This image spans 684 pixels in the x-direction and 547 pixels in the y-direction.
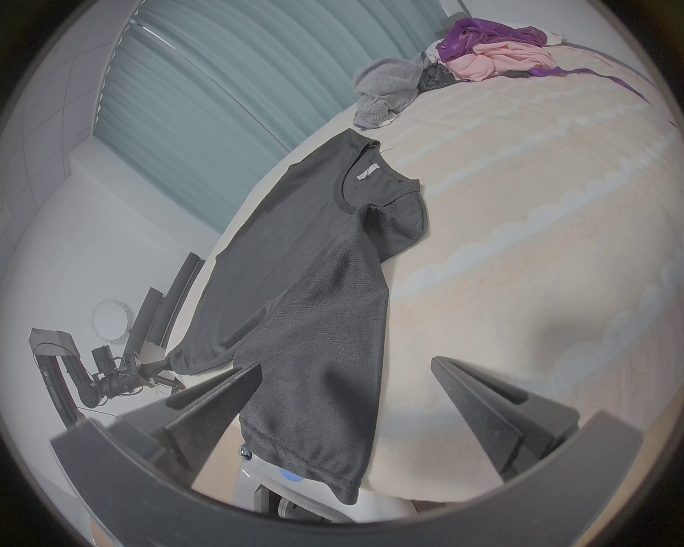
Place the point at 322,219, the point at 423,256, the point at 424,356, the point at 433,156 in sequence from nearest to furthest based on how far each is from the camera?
the point at 424,356 < the point at 423,256 < the point at 433,156 < the point at 322,219

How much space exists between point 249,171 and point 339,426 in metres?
2.092

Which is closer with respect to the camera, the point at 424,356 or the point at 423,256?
the point at 424,356

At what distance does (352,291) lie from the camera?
5.01 inches

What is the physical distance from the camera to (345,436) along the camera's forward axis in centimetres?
8.1

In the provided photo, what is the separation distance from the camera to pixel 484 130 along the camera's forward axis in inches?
5.16

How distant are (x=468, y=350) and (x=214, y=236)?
298.4 centimetres

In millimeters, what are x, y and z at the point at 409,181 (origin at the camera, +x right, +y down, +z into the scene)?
(65, -87, 159)

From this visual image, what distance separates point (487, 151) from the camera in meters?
0.119

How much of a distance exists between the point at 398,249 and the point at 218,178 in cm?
229.1

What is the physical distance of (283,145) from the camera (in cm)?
140.0

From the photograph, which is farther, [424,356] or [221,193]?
[221,193]

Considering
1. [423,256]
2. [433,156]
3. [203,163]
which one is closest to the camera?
[423,256]

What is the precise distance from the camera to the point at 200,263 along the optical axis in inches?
79.18

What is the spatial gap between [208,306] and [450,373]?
1.611 feet

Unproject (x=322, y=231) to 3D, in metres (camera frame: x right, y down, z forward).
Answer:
(-0.022, -0.048, 0.210)

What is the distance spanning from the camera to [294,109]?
1.149 m

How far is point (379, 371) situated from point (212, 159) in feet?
7.438

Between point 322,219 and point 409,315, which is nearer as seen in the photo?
point 409,315

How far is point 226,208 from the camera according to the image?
1.997 m

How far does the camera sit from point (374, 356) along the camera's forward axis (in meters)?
0.100

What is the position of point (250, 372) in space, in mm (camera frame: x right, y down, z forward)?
(-46, 50, 80)
